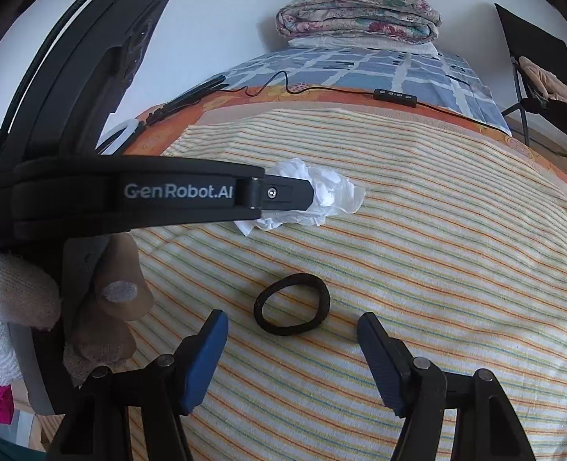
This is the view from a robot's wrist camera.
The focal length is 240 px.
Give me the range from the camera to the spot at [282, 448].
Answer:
~3.2 inches
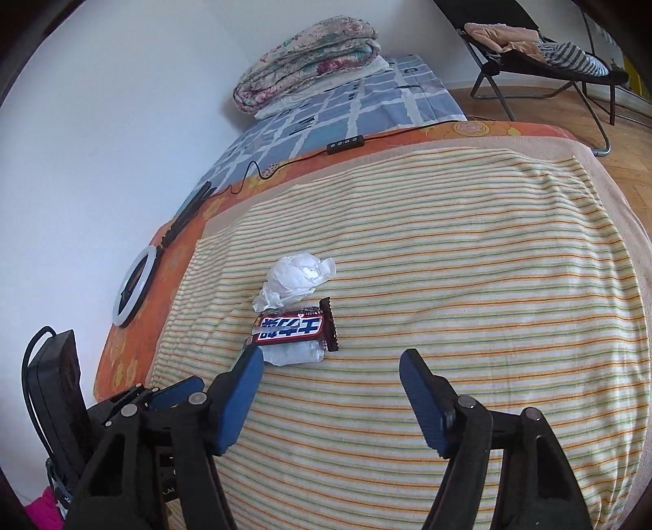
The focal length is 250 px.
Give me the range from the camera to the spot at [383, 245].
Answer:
~8.8 inches
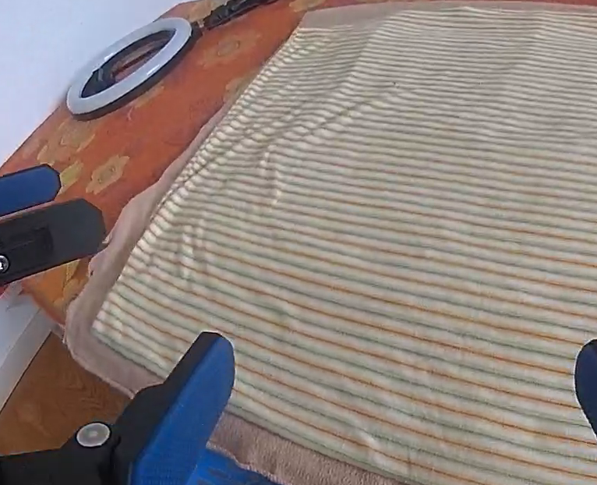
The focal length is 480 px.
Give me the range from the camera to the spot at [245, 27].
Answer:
~28.2 inches
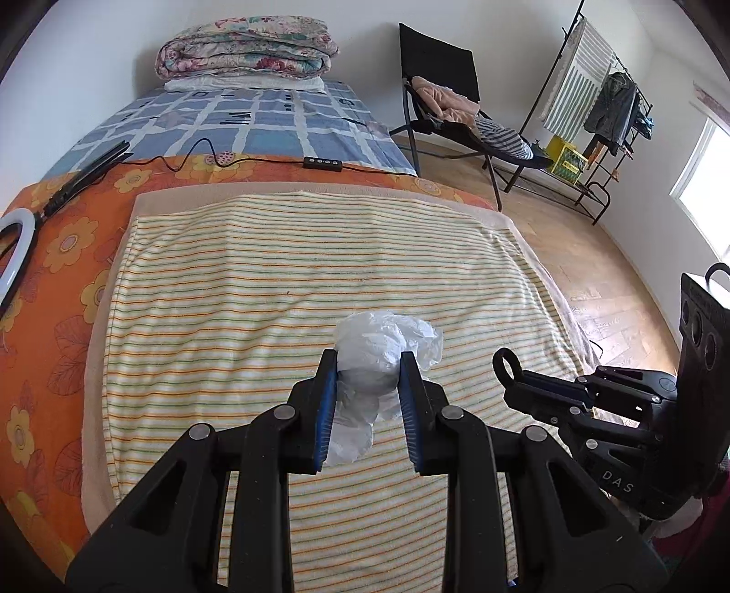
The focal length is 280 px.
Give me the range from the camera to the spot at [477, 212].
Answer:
~19.4 inches
